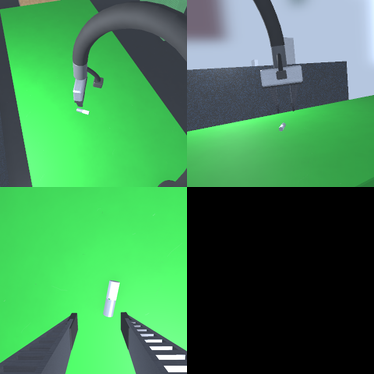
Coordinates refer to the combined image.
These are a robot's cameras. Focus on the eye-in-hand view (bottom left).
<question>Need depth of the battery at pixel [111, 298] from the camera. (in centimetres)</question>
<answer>About 15.0cm</answer>
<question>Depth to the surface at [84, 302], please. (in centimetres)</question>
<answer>About 16.8cm</answer>
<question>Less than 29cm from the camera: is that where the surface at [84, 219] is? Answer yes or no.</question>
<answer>Yes</answer>
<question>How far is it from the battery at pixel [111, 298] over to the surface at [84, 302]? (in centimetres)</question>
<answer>About 4.3cm</answer>
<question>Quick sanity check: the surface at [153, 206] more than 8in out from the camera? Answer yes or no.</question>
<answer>No</answer>
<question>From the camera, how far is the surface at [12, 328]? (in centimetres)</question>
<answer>About 18.3cm</answer>
